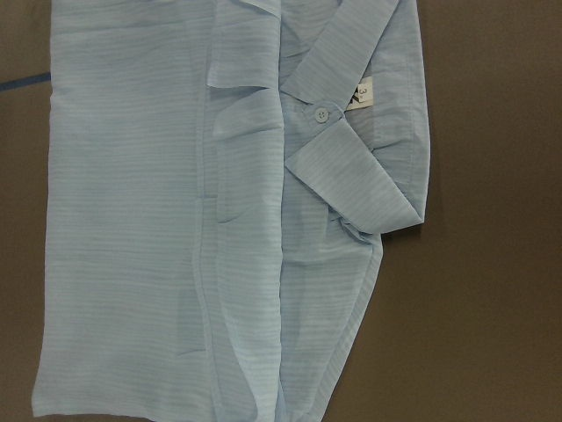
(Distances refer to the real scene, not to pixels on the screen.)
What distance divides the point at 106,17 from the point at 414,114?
33.4 cm

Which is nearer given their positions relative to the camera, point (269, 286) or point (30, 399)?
point (269, 286)

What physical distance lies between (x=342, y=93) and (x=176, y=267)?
21.4 cm

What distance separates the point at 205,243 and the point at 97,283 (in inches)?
4.93

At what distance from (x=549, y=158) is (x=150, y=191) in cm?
33.5

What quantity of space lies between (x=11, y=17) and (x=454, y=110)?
1.639 ft

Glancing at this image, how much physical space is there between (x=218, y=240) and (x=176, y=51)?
19.0 cm

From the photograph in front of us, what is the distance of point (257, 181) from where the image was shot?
353 millimetres

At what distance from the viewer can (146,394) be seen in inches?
14.73

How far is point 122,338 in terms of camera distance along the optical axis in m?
0.388

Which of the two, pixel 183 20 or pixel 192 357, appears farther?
pixel 183 20

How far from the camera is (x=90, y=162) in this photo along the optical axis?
16.47 inches

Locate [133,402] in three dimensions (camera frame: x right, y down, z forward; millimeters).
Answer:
(-139, 180, 379)

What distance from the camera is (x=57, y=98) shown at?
0.433 meters

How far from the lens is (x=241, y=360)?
1.137 feet

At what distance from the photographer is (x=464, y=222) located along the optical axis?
30.3 centimetres

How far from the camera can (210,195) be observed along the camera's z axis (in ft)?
1.223

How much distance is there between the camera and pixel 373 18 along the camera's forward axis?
13.08 inches

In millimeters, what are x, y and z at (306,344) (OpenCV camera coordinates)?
(20, 110, 332)

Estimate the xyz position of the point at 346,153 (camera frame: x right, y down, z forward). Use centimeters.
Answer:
(5.3, -4.6, 33.4)

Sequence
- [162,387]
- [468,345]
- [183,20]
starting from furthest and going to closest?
[183,20] > [162,387] > [468,345]

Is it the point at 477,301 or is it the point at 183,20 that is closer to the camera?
the point at 477,301

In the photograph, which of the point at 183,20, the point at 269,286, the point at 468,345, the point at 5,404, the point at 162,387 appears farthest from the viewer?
the point at 5,404
